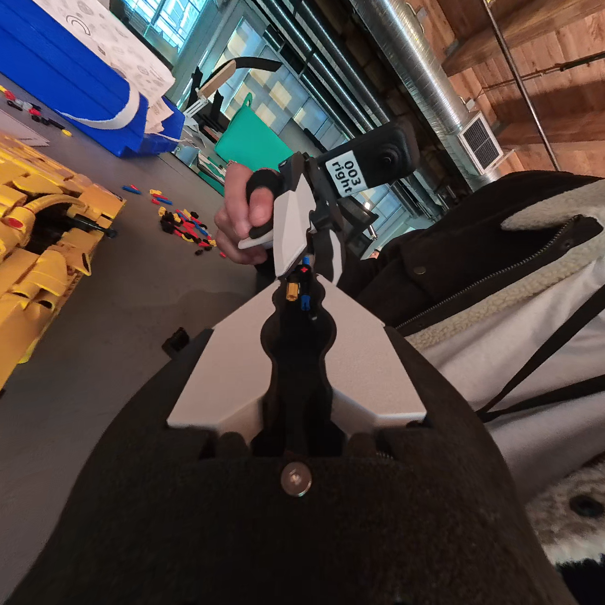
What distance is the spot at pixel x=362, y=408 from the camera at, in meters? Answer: 0.067 meters
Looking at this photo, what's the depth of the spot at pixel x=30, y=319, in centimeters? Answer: 11.1 centimeters
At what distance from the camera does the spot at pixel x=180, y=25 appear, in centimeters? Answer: 479.8 centimeters
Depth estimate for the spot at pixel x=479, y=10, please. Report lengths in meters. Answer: 2.670 meters
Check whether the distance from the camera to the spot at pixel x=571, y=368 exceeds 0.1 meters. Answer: yes
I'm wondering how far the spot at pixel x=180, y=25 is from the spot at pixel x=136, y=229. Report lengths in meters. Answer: 7.160 meters
